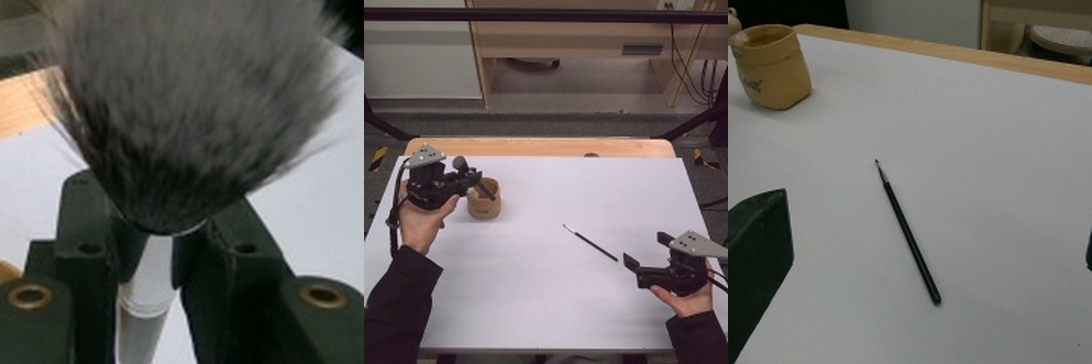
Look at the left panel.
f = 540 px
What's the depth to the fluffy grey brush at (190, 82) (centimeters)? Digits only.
6.4
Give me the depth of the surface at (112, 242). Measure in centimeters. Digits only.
8.4
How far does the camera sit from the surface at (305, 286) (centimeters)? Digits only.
7.7
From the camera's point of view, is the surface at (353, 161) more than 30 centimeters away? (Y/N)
Y
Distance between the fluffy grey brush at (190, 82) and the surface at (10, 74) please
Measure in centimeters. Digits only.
154.4
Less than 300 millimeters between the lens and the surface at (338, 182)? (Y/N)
N
